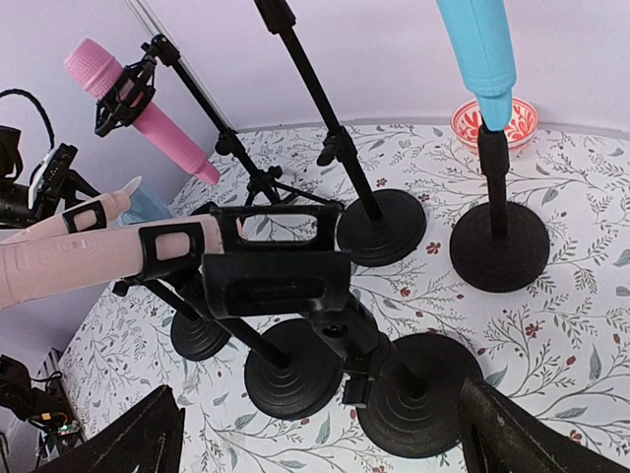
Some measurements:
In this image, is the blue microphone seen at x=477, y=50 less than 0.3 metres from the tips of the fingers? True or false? true
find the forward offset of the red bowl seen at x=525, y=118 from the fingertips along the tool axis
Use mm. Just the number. 326
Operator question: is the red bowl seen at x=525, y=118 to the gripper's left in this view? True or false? false
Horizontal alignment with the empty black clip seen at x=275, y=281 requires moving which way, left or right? left
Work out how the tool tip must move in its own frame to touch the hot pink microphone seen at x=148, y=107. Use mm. left 173 / up 78 / forward 265
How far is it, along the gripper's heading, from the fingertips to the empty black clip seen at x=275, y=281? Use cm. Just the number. 2.2
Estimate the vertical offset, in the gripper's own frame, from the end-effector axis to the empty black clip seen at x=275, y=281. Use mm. up 32
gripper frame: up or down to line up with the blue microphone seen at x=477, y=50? up
